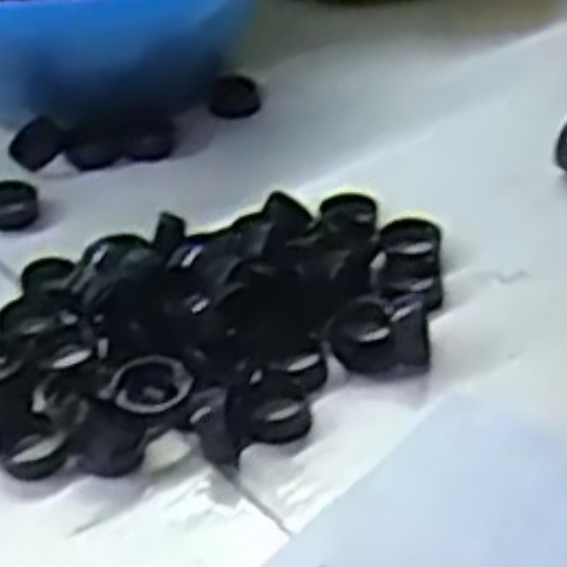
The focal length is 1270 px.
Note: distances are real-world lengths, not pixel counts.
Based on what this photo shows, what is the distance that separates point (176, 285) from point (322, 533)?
158mm

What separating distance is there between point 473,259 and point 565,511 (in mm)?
162

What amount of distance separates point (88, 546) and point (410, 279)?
0.185 meters

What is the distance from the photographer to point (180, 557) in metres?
0.449

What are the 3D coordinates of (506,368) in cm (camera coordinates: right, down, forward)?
(9.4, 3.6, 52.7)

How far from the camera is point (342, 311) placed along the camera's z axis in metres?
0.535

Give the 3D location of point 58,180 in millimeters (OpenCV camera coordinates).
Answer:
(-114, -52, 666)

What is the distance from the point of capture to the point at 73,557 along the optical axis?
454 mm

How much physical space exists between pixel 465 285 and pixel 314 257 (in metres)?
0.069

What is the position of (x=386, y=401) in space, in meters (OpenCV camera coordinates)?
(0.042, 0.048, 0.515)

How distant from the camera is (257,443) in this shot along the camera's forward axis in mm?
493

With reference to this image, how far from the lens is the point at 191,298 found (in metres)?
0.532

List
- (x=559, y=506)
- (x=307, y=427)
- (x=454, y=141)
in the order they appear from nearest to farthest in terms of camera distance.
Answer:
(x=559, y=506) < (x=307, y=427) < (x=454, y=141)

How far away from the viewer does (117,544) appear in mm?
457

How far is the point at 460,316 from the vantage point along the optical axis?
0.549 m

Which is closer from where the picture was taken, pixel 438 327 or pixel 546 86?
pixel 438 327

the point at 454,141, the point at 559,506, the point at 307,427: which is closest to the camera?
the point at 559,506

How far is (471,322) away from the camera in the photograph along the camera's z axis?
1.795 ft

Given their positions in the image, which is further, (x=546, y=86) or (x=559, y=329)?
(x=546, y=86)

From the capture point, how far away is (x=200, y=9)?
67.7cm

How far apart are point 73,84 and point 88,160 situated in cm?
4.7

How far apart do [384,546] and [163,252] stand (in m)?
0.201

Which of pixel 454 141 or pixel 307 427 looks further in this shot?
pixel 454 141
